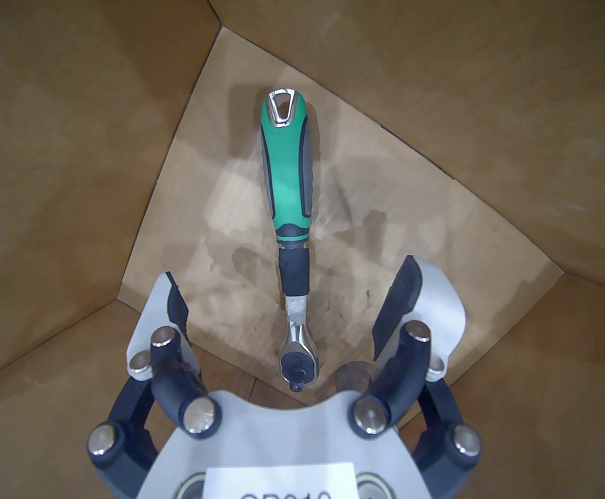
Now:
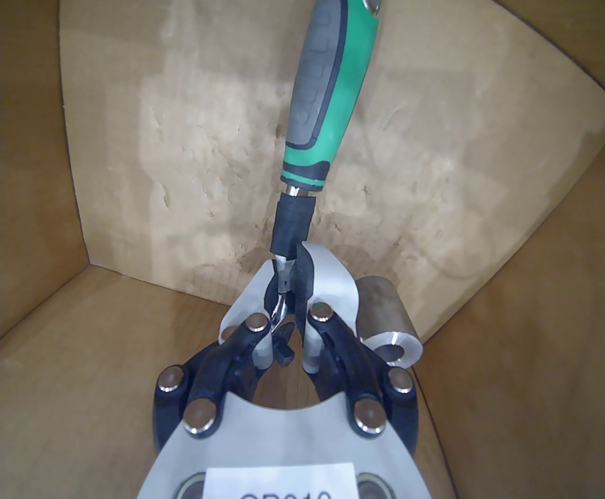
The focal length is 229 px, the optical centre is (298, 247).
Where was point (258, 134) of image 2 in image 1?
hidden
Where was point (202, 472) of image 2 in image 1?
on the gripper
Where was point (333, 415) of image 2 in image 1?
on the gripper
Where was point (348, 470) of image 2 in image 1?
on the gripper
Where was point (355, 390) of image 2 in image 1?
on the gripper
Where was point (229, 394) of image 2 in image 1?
on the gripper
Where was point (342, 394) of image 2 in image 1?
on the gripper
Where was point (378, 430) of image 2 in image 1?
on the gripper
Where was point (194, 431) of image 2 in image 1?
on the gripper
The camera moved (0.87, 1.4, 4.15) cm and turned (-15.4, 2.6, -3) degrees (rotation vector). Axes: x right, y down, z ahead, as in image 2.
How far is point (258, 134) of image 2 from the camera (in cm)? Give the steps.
In image 1: hidden, so can't triangulate
Depth ≈ 13.2 cm
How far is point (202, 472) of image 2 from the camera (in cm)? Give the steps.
In image 1: it moves with the camera, so can't triangulate
Depth ≈ 4.9 cm
